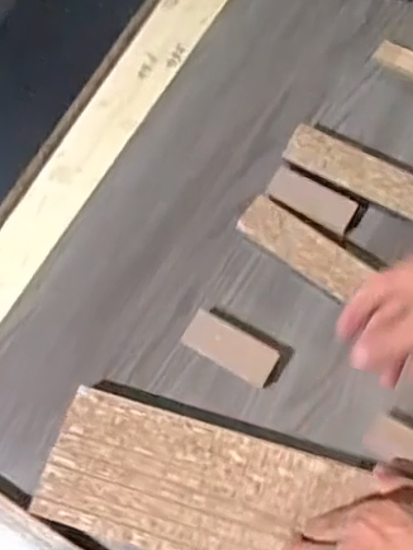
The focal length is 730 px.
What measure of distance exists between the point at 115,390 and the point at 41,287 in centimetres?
14.2

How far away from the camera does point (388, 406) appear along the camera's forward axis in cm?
57.9

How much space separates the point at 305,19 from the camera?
0.72 meters

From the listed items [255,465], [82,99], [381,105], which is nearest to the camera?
[255,465]

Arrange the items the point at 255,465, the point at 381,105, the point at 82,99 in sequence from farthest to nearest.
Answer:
the point at 82,99 > the point at 381,105 > the point at 255,465

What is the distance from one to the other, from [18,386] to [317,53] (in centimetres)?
42.3

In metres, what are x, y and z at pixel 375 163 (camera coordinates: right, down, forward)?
(0.149, -0.098, 0.631)

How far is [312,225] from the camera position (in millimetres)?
634

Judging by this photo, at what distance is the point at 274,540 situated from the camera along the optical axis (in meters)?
0.56

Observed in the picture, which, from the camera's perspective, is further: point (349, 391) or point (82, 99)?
point (82, 99)

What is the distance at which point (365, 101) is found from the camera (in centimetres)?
69.2

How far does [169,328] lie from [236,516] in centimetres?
17.0

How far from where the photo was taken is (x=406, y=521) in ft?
1.52

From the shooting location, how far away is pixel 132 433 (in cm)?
60.1

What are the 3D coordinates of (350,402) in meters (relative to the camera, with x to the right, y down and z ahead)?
(0.116, 0.103, 0.588)

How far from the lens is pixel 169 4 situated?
76.5 centimetres

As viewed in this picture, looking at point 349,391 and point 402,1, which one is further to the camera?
point 402,1

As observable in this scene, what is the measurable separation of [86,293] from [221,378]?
7.06 inches

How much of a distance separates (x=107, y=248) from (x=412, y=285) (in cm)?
35.4

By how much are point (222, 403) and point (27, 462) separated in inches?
7.26

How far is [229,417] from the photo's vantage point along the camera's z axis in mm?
612

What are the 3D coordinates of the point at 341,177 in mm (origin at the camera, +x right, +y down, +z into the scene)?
(119, -86, 632)
